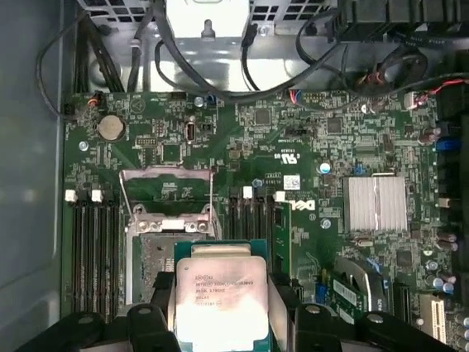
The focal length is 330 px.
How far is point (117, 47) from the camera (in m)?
0.292
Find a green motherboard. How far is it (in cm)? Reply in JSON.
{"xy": [303, 137], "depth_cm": 26.5}
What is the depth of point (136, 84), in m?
0.287
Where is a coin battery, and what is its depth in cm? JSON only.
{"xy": [111, 127], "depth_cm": 26.3}
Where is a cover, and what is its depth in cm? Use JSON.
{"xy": [169, 219], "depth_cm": 25.3}
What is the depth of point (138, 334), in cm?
9.5
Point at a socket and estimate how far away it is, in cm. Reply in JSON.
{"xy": [153, 262], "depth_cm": 25.6}
